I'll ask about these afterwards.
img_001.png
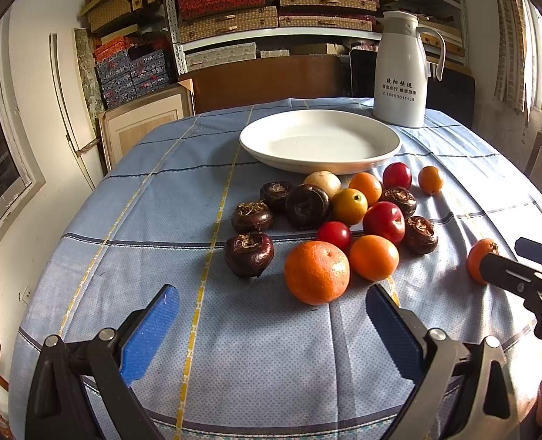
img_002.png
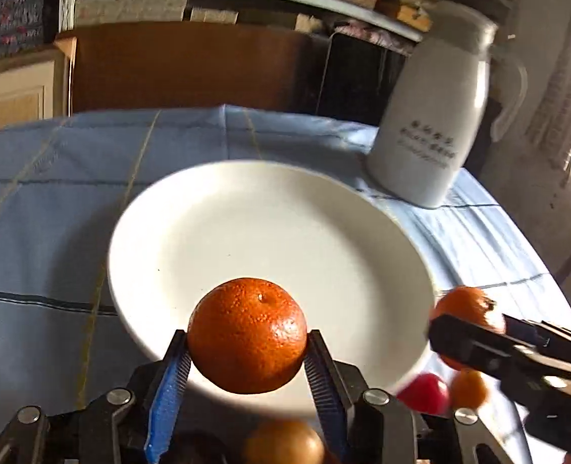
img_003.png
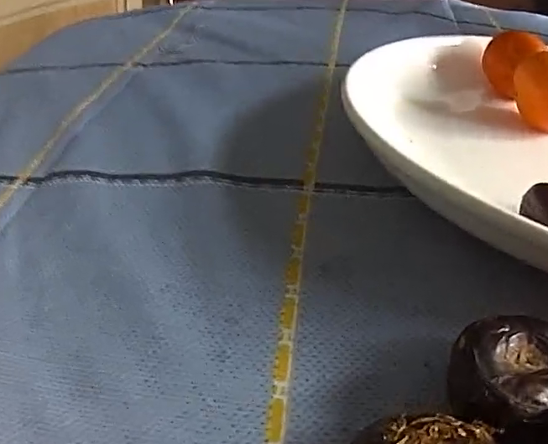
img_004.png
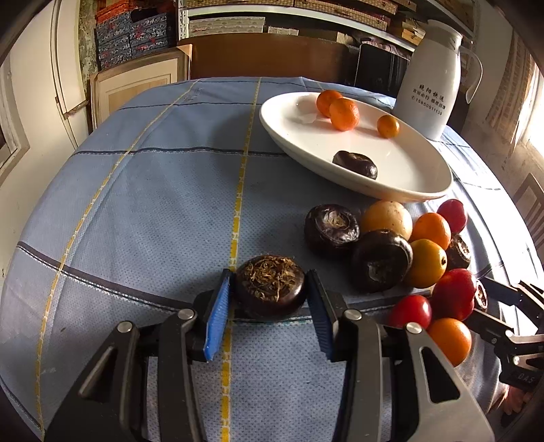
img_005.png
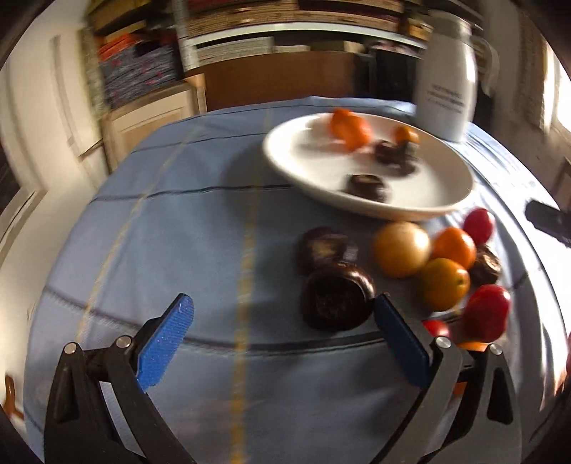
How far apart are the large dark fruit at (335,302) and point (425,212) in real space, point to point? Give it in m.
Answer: 0.099 metres
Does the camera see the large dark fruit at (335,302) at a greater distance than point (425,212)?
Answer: No
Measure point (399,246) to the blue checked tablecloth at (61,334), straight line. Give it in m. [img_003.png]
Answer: 0.131 metres
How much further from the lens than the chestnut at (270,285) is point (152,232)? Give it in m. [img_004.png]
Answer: 0.043 metres
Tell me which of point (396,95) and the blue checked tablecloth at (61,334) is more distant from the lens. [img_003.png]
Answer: Point (396,95)
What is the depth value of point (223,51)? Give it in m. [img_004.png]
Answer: 0.781 metres
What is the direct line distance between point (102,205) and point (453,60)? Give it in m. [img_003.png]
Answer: 0.230 metres
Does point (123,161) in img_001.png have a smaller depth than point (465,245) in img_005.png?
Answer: No
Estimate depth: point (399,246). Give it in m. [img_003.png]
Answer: 0.197 metres
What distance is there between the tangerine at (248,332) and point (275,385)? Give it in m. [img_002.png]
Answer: 0.022 metres
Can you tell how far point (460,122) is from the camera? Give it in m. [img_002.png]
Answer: 0.350 metres
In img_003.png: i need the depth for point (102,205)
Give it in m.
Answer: 0.232 metres
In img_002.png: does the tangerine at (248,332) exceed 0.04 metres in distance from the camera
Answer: Yes
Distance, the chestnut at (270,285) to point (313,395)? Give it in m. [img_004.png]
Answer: 0.071 metres
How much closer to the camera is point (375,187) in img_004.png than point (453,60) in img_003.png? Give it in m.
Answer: 0.171 metres
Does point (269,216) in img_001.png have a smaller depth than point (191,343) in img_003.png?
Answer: No
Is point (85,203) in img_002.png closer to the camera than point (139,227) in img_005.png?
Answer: No
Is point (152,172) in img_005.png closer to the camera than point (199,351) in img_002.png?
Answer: No
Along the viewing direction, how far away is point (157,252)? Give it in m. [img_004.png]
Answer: 0.135 metres
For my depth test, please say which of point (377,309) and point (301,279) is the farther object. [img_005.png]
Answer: Point (301,279)
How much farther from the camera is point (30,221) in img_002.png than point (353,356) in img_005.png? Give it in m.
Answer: 0.115 metres
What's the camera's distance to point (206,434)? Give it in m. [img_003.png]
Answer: 0.136 metres
